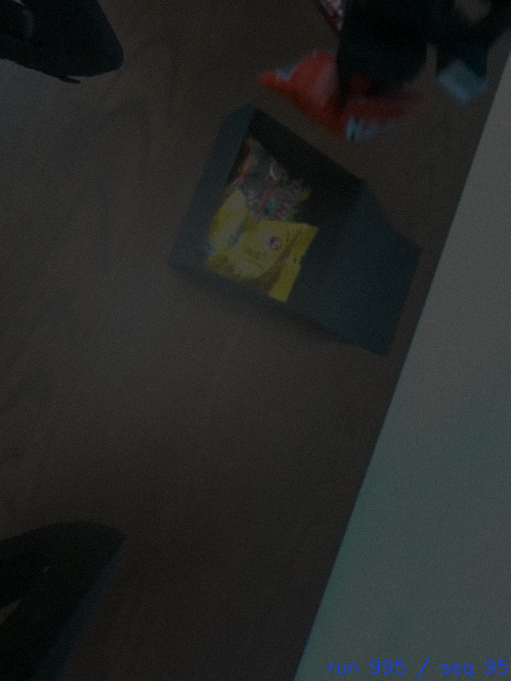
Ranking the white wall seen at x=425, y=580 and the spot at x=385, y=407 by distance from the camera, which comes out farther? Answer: spot at x=385, y=407
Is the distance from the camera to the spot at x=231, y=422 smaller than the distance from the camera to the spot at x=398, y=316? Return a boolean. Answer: true
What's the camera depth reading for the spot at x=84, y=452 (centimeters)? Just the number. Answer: 55.1
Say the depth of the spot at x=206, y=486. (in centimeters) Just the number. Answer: 64.8
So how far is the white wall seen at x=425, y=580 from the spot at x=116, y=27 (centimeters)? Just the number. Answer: 82.9
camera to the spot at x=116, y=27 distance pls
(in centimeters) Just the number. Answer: 47.2
